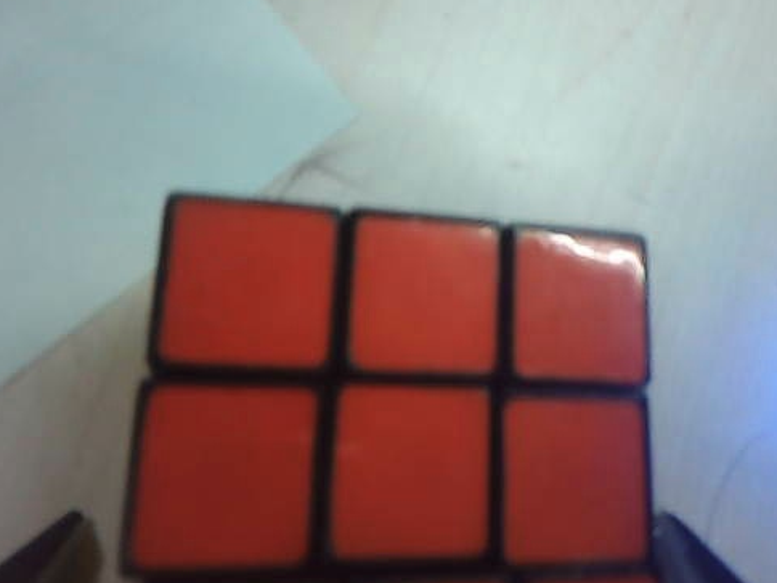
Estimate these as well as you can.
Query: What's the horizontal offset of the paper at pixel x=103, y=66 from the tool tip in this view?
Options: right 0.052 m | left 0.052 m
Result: left 0.052 m
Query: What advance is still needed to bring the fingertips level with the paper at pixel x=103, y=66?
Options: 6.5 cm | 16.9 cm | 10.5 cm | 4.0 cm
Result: 6.5 cm
